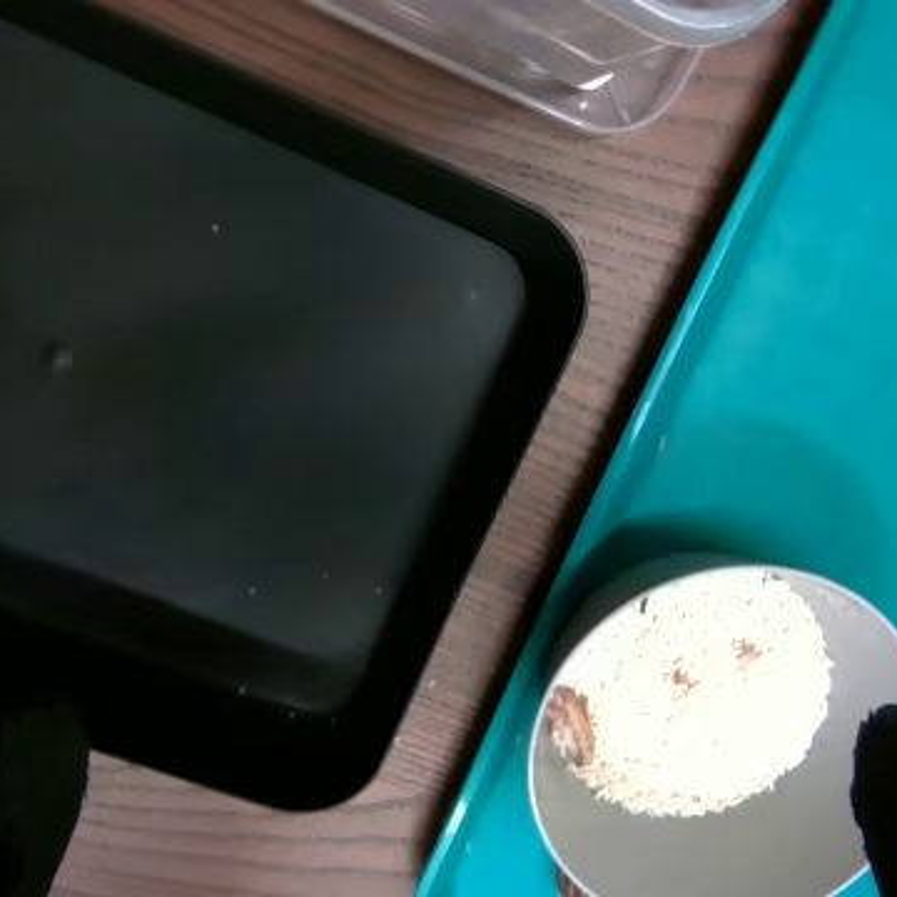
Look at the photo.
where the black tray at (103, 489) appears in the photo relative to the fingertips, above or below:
above
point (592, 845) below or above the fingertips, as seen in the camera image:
below
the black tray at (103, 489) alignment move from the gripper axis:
left 114 mm, down 49 mm
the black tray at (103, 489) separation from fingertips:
194 mm
